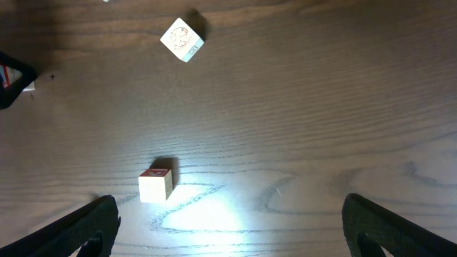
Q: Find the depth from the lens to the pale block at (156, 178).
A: approx. 10.1 inches
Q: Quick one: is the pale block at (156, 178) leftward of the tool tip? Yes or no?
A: yes
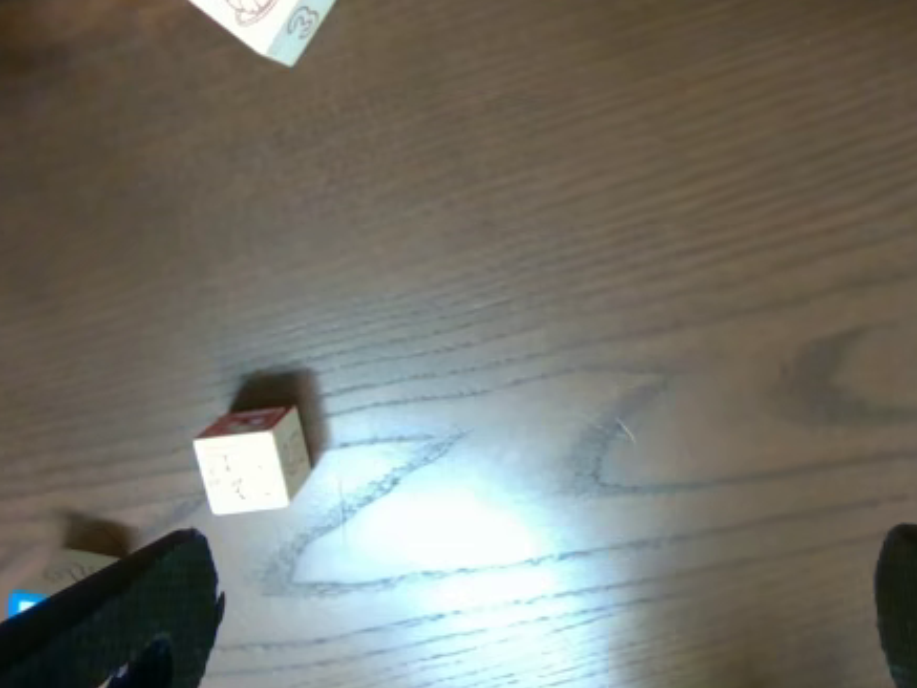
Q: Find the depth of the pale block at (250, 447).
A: approx. 9.6 inches
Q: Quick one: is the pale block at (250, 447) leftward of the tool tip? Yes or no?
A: yes
